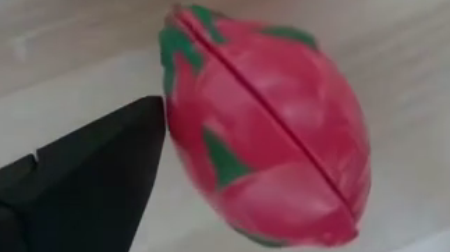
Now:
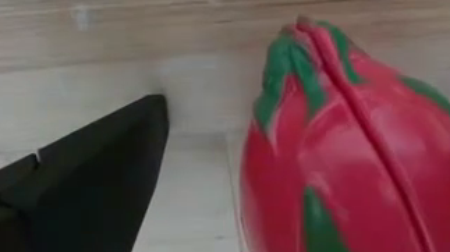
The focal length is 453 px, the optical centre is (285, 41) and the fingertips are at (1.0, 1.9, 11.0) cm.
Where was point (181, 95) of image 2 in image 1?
[121, 88]
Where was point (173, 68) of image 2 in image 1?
[107, 69]
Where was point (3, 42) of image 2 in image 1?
out of view
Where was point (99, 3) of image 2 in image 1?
[32, 32]
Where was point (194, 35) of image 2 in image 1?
[116, 37]
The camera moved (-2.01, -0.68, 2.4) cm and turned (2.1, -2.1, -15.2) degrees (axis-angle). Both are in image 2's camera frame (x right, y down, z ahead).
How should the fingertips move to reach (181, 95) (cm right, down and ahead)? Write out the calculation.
Match in image 1: (121, 88)
Lens distortion: small
Corrected for the turn = (121, 88) rotated by (-2.1, 2.1, 15.2) degrees = (130, 62)
Parallax in x = 130 − 181 = -51 px
Pixels from centre = 130 − 285 = -155 px
Depth = (focal length × move right − pixels from centre × move ahead) / parallax = (453 × (-2.01) − (-155) × 2.4) / (-51) = (-910.53 − (-372)) / (-51) = -538.53 / (-51) = 10.6 cm
Right of the camera = (x − centre x) × depth / focal length = (181 − 285) × 10.6 / 453 = -2.4 cm
Down from the camera = (y − centre y) × depth / focal length = (95 − 41) × 10.6 / 453 = 1.3 cm
From the fingertips = (right, down, depth) − fingertips = (-2.4, 1.3, 10.6) − (1.0, 1.9, 11.0) = (-3.4, -0.6, -0.4) cm
Would the fingertips close on that exact spot? maybe
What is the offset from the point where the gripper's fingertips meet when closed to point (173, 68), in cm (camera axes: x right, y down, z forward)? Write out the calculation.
Match in image 1: (107, 69)
Lens distortion: small
Corrected for the turn = (107, 69) rotated by (-2.1, 2.1, 15.2) degrees = (122, 40)
Parallax in x = 122 − 173 = -51 px
Pixels from centre = 122 − 285 = -163 px
Depth = (focal length × move right − pixels from centre × move ahead) / parallax = (453 × (-2.01) − (-163) × 2.4) / (-51) = (-910.53 − (-391.2)) / (-51) = -519.33 / (-51) = 10.2 cm
Right of the camera = (x − centre x) × depth / focal length = (173 − 285) × 10.2 / 453 = -2.5 cm
Down from the camera = (y − centre y) × depth / focal length = (68 − 41) × 10.2 / 453 = 0.6 cm
From the fingertips = (right, down, depth) − fingertips = (-2.5, 0.6, 10.2) − (1.0, 1.9, 11.0) = (-3.5, -1.3, -0.8) cm
Would the fingertips close on that exact spot? maybe
